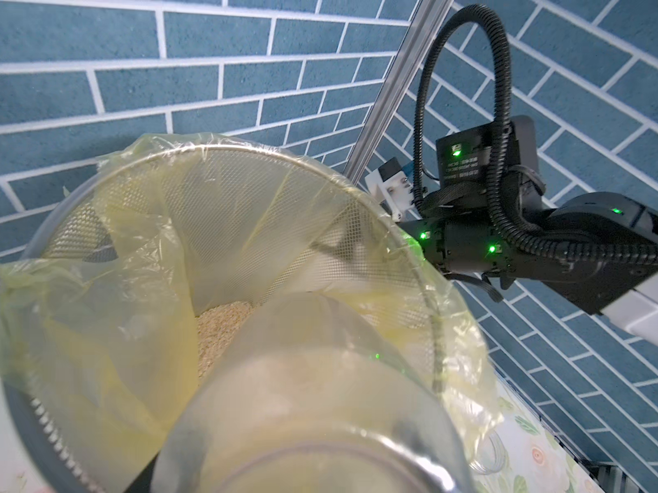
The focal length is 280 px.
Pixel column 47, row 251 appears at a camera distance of 14.8 cm.
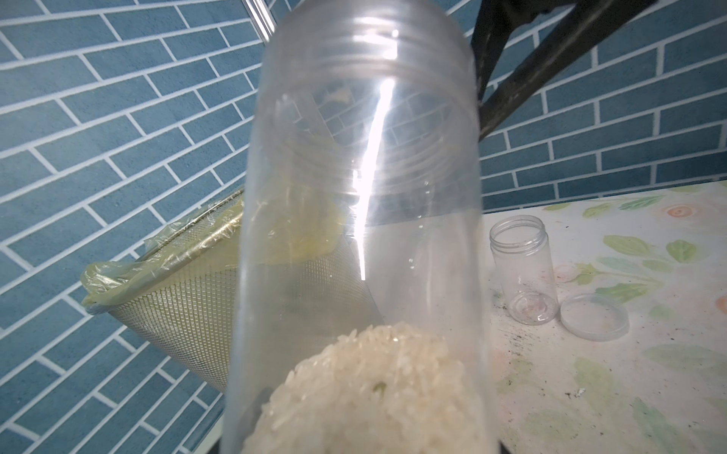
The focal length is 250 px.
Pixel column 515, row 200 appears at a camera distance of 55.1 cm.
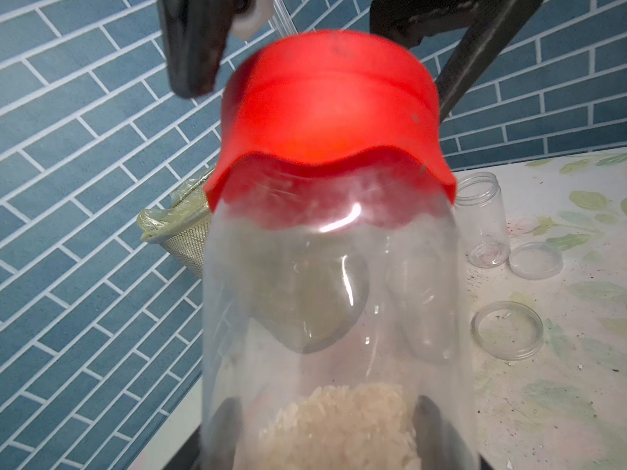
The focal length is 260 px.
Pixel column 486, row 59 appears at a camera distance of 8.0 cm.
